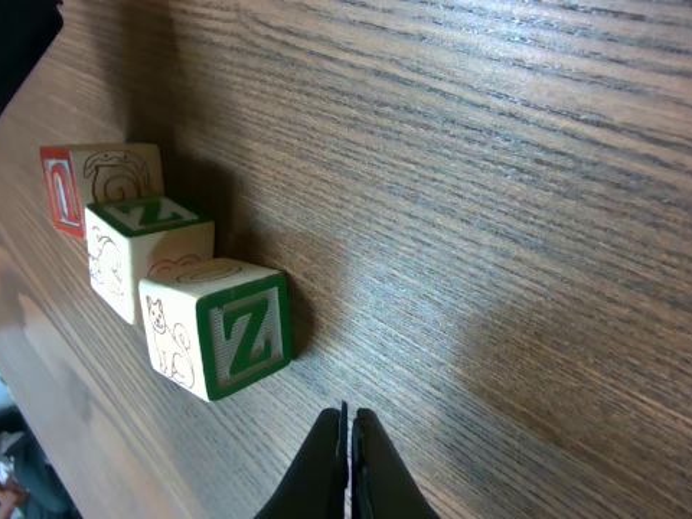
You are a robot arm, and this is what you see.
Work out how far the spot at x=348, y=130 is from the camera's viewpoint.
Estimated at 4.3 in.
please estimate depth for the spot at x=88, y=69
About 7.5 in from the camera.
How much distance separates the camera from the spot at x=604, y=92?
It's about 2.9 in away.
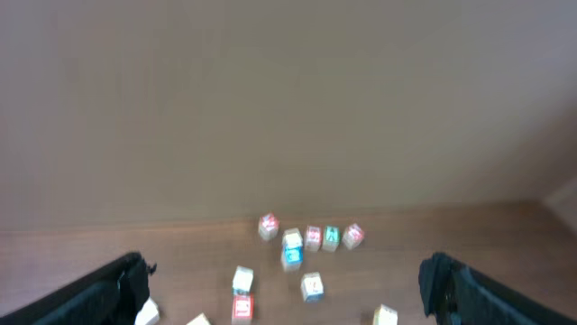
Work out how far the spot at x=302, y=79 is from the camera's viewpoint.
Estimated at 16.0 in.
please estimate depth for the spot at x=87, y=136
About 15.5 in from the camera.
How much distance separates the camera from the spot at x=515, y=60?
It's about 18.3 in away.
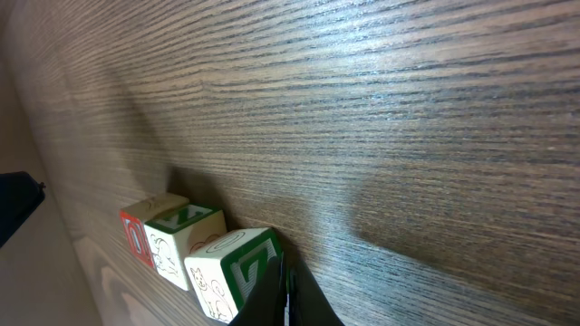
Work out how far the spot at x=423, y=129 is from the camera's viewpoint.
Estimated at 3.0 in.
please estimate depth for the spot at x=54, y=133
About 13.6 in from the camera.
How much distance separates the camera from the spot at x=169, y=58?
It's about 5.6 in away.
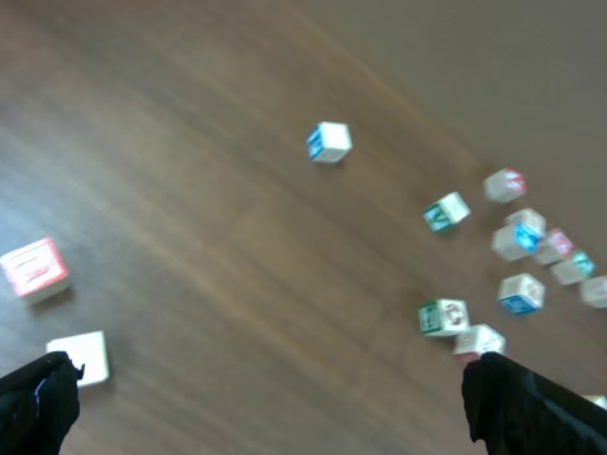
Work out how far the spot at x=429, y=376 is from the camera's viewpoint.
Estimated at 15.4 in.
please estimate depth for the spot at x=507, y=207
About 21.6 in from the camera.
How much distance separates the camera from the spot at x=141, y=180?
It's about 13.3 in away.
